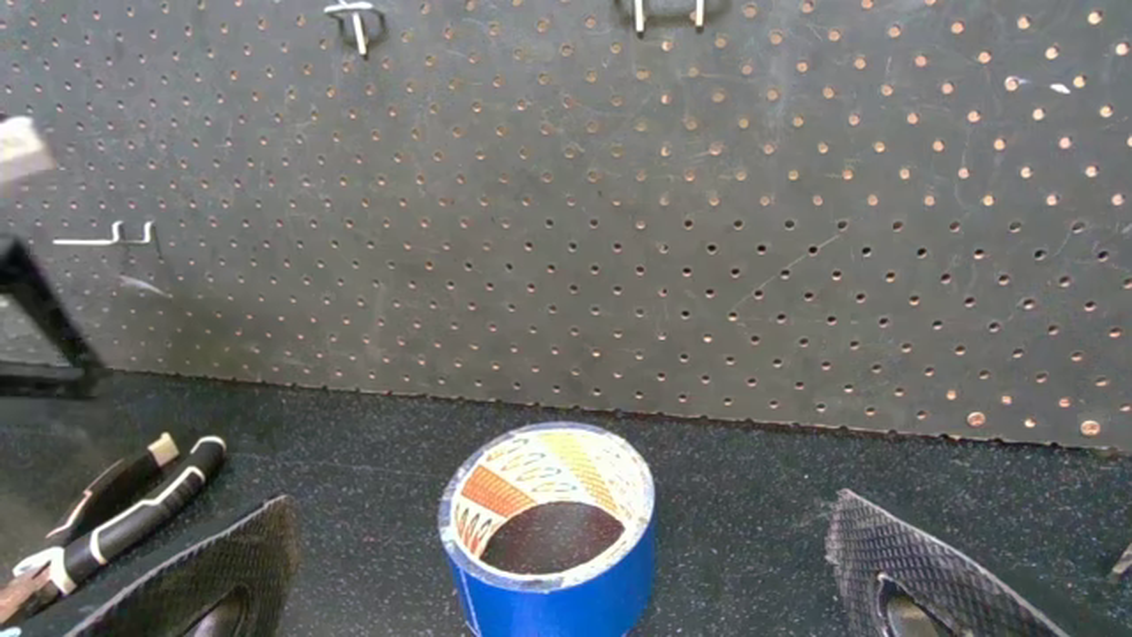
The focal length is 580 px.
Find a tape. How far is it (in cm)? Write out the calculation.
Pixel: (609, 567)
Opposite edges: (439, 529), (655, 529)
Size in the image = 655 − 439 = 216 px
Real size ≈ 8.4 cm
Depth = focal length × real size / size in the image = 580 × 8.4 / 216 = 22.6 cm
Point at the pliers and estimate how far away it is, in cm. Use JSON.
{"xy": [122, 505], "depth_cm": 32.2}
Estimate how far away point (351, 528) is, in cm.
29.5
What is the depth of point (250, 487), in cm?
32.7
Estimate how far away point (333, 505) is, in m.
0.31
